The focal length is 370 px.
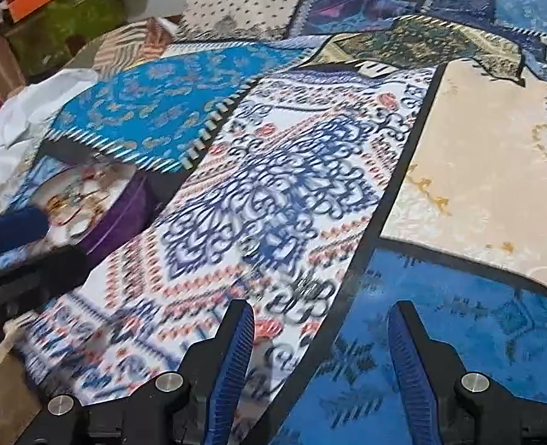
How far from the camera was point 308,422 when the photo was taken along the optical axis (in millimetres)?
104

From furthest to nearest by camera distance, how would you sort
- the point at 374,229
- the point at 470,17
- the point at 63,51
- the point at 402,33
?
the point at 63,51, the point at 470,17, the point at 402,33, the point at 374,229

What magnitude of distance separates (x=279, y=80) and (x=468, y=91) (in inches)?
6.49

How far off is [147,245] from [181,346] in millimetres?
65

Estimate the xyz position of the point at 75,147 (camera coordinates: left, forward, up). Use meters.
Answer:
(0.194, 0.321, 0.071)

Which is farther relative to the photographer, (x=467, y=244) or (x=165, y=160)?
(x=165, y=160)

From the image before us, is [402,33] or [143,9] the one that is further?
[143,9]

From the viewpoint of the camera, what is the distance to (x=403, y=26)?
395 mm

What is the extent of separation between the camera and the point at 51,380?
0.130 metres

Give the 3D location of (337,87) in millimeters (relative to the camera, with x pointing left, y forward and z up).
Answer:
(-52, 297, 114)

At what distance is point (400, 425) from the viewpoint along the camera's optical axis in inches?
3.78

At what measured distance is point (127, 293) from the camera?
16.8 centimetres

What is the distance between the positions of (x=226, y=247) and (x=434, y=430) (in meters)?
0.130

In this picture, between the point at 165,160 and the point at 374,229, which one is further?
the point at 165,160

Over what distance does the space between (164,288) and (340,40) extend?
378 millimetres

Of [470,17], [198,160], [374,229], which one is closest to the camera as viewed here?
[374,229]

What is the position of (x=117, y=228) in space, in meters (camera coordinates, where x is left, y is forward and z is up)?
(0.101, 0.226, -0.004)

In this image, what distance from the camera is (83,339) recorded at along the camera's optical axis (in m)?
0.147

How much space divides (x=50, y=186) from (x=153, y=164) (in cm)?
9.0

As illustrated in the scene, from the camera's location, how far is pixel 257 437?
10.2 cm

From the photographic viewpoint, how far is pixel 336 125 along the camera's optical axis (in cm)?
21.4

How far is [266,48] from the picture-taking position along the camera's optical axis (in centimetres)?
44.5
